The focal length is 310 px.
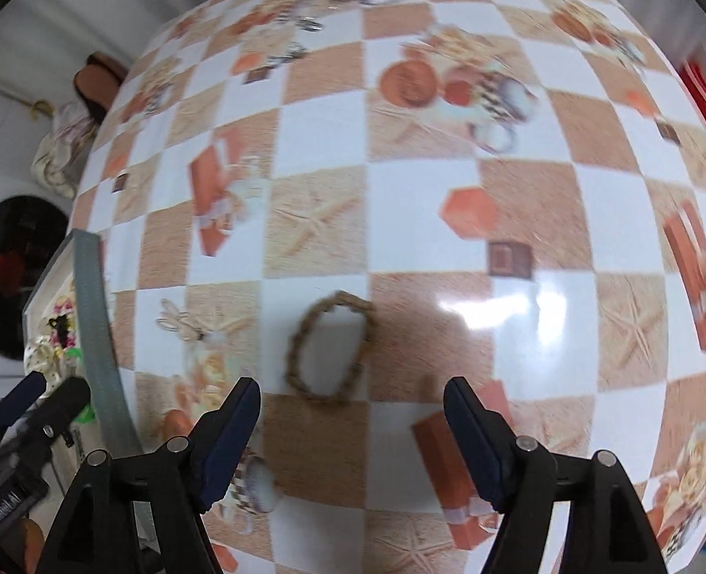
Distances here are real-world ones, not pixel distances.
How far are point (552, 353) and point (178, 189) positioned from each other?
0.277 meters

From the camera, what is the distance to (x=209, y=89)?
0.225 metres

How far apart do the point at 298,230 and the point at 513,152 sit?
0.136 meters

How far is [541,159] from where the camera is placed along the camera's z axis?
0.471 ft

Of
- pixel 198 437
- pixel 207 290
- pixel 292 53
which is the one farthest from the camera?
pixel 292 53

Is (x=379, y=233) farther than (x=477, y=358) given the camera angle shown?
Yes

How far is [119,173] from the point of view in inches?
9.51

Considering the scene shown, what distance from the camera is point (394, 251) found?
0.516ft

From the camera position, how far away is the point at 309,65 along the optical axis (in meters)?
0.197

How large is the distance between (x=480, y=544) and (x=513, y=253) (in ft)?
0.547

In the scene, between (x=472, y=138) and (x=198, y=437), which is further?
(x=472, y=138)

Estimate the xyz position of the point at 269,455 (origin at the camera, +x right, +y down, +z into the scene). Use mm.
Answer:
(-50, 100, 157)

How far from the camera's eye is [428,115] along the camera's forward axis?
6.50 inches

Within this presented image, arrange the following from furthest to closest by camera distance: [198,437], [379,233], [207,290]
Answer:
[207,290], [379,233], [198,437]

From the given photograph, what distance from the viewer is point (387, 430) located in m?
0.144

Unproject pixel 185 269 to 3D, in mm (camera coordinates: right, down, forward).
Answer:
(-118, -14, 193)

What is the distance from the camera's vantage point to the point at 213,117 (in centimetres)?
21.4

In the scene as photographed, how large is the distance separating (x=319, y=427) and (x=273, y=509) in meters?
0.072

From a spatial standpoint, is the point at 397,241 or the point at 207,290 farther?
the point at 207,290

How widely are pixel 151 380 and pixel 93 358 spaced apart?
62 mm

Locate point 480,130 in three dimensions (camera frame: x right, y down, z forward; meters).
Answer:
(0.076, -0.095, 0.155)

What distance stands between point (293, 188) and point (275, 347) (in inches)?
3.78

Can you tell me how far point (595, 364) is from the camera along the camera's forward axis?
121mm
